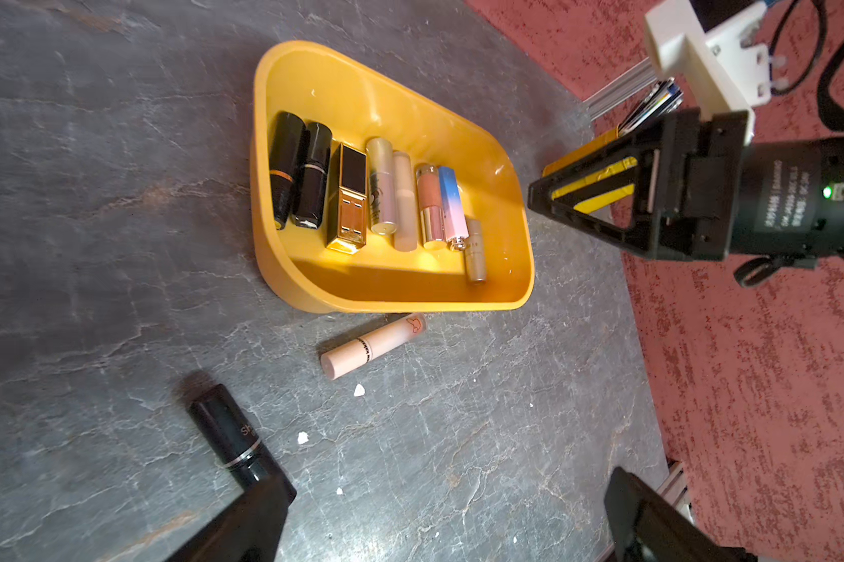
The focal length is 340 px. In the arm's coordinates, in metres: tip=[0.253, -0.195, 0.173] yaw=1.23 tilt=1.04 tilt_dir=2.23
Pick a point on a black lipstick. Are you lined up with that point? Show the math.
Black lipstick: at (229, 437)
Going straight down, the gripper lands at: (274, 459)
Offset right in the picture: about -0.026 m
Offset up in the picture: about 0.012 m
Picture right, in the arm's axes = (cos(yaw), sin(yaw)) = (cos(1.23), sin(1.23)) = (0.334, 0.942)
Picture up, in the arm's axes = (-sin(yaw), cos(yaw)) = (-0.942, 0.334)
Move = offset right * picture right + offset up * picture up = -0.026 * (0.334, 0.942) + 0.012 * (-0.942, 0.334) = (-0.020, -0.020) m
Goal = tip + move = (0.253, -0.195) + (-0.020, -0.020) = (0.233, -0.215) m
Length of the move = sqrt((-0.020)^2 + (-0.020)^2) = 0.028 m
Lined up (within 0.02 m)? 0.028 >= 0.02, so no
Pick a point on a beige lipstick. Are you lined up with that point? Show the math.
Beige lipstick: at (374, 346)
Going straight down, the gripper lands at: (274, 459)
Offset right in the picture: about 0.057 m
Offset up in the picture: about 0.070 m
Picture right, in the arm's axes = (cos(yaw), sin(yaw)) = (cos(1.23), sin(1.23)) = (0.334, 0.942)
Picture up, in the arm's axes = (-sin(yaw), cos(yaw)) = (-0.942, 0.334)
Move = offset right * picture right + offset up * picture up = 0.057 * (0.334, 0.942) + 0.070 * (-0.942, 0.334) = (-0.047, 0.077) m
Goal = tip + move = (0.253, -0.195) + (-0.047, 0.077) = (0.206, -0.118) m
Length of the move = sqrt((-0.047)^2 + 0.077^2) = 0.090 m
Lined up (within 0.02 m)? 0.090 >= 0.02, so no
